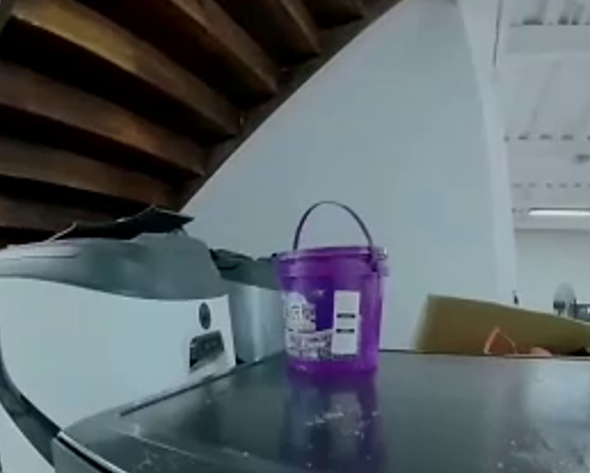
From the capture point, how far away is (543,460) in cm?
17.1

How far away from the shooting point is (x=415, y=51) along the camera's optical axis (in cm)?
157.3

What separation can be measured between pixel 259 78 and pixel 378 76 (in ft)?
1.759

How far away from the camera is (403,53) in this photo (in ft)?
5.198

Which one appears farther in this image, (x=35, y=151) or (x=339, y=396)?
(x=35, y=151)

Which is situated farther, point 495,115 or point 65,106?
point 495,115

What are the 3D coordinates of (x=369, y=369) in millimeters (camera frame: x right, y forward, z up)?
(107, 452, -180)

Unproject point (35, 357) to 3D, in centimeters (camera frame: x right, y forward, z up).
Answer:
(-39.8, 41.9, -16.6)

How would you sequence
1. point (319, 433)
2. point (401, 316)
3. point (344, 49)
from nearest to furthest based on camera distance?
point (319, 433) → point (401, 316) → point (344, 49)

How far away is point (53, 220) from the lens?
1.442m

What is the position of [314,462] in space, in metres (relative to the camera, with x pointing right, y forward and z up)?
(0.015, 0.187, -0.141)

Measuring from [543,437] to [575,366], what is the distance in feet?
1.075

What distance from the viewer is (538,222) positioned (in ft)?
16.695

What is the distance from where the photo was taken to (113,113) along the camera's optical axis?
1325 millimetres

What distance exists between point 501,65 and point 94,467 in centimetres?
273.0

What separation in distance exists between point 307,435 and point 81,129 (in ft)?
4.602

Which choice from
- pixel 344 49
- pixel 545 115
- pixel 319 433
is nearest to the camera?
pixel 319 433

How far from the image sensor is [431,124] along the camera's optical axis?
1531 millimetres

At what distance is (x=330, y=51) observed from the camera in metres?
1.658

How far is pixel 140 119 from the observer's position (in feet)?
4.782

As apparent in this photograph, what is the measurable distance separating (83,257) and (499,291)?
1.547 metres

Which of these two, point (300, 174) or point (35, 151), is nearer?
point (35, 151)

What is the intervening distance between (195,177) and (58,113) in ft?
2.729
